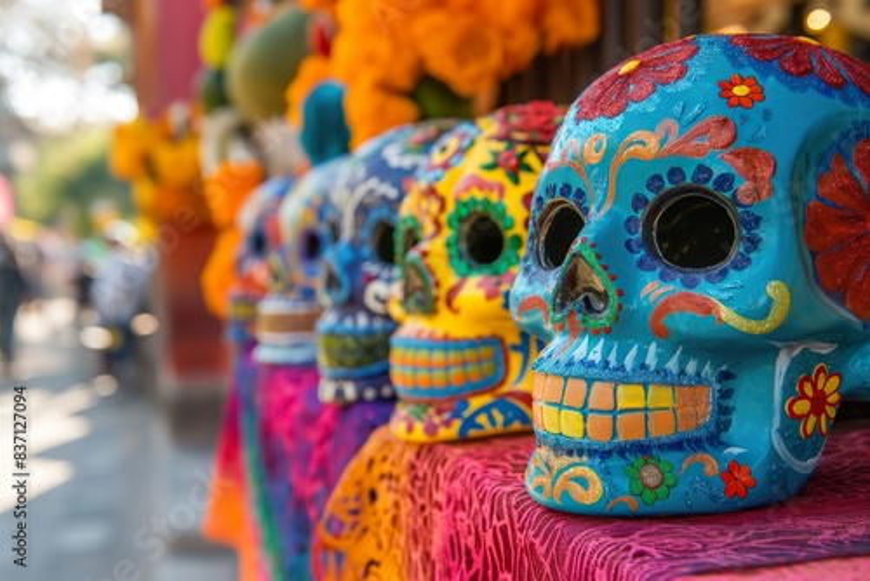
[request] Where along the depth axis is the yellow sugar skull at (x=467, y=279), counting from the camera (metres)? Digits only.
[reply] 0.823
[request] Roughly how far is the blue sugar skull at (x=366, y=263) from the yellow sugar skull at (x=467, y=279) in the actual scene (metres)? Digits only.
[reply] 0.172
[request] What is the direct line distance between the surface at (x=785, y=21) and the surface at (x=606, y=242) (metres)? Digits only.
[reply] 0.387
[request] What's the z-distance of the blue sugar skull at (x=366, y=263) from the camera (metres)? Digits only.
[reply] 0.985
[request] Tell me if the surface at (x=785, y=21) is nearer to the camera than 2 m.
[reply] Yes
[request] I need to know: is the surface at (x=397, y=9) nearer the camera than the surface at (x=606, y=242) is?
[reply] No
